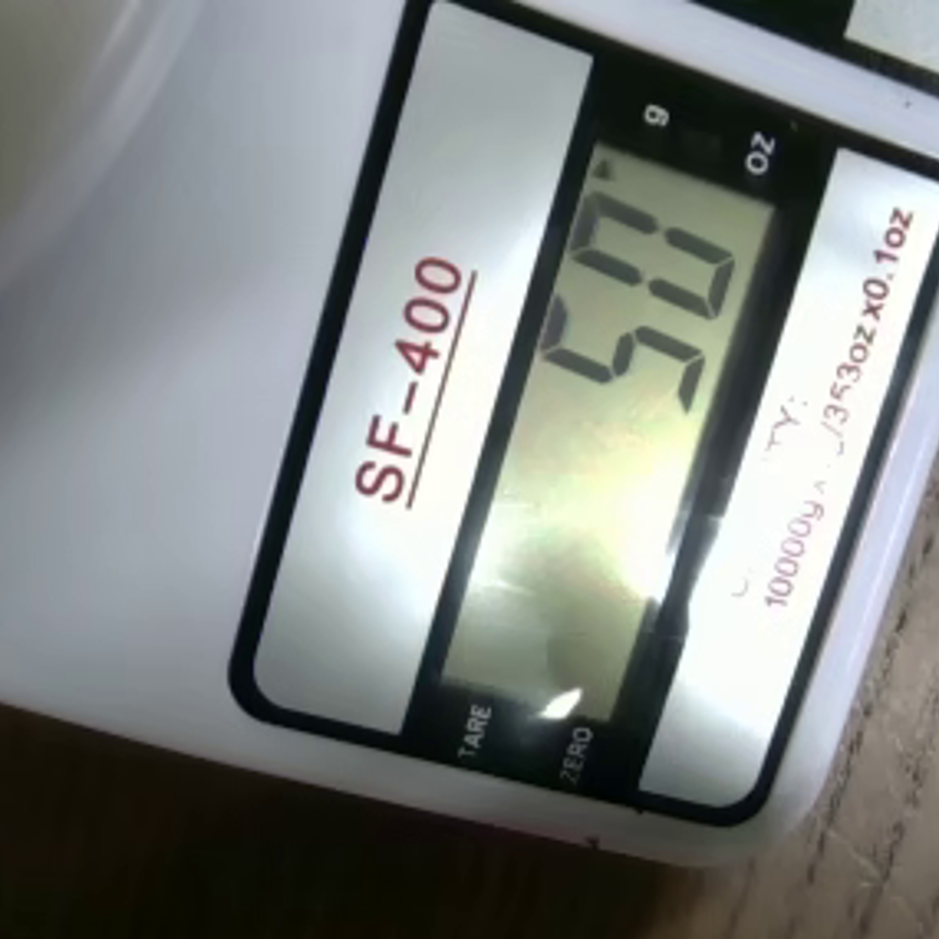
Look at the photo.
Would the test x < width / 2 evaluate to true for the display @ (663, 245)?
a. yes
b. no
b.

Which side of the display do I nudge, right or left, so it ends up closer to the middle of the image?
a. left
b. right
b.

